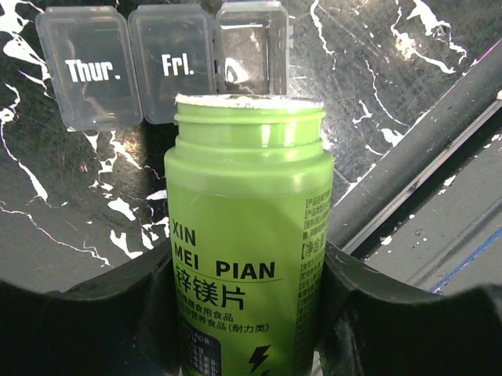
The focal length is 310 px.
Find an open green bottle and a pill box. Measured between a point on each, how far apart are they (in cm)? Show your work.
Open green bottle: at (247, 219), depth ≈ 7.4 cm
Pill box: at (125, 70), depth ≈ 10.7 cm
Offset in the image plane ≈ 6.5 cm
Depth offset = 10.7 - 7.4 = 3.3 cm
Total distance = sqrt(offset in the image plane^2 + depth offset^2) = sqrt(6.5^2 + 3.3^2) = 7.3 cm
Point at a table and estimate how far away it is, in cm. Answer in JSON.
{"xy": [377, 94], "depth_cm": 15.1}
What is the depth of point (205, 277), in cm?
8.1
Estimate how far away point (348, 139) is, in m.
0.157
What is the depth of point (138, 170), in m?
0.143
